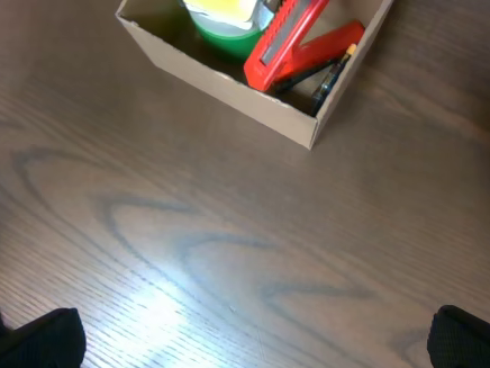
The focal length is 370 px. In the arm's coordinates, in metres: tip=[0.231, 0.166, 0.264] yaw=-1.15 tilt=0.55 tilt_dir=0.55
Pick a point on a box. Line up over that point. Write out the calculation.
Box: pixel (156, 21)
Going straight down, the gripper lands at: (276, 267)
Error right in the picture ≈ -0.113 m
Error up in the picture ≈ 0.233 m
Picture right, in the arm's axes = (cos(yaw), sin(yaw)) = (cos(-1.15), sin(-1.15)) = (0.408, -0.913)
Picture up, in the arm's axes = (-sin(yaw), cos(yaw)) = (0.913, 0.408)
Move = error right * picture right + error up * picture up = -0.113 * (0.408, -0.913) + 0.233 * (0.913, 0.408) = (0.167, 0.198) m
Goal = tip + move = (0.231, 0.166) + (0.167, 0.198) = (0.398, 0.364) m
Length of the move = sqrt(0.167^2 + 0.198^2) = 0.259 m
Already lined up (within 0.02 m)? 0.259 >= 0.02, so no
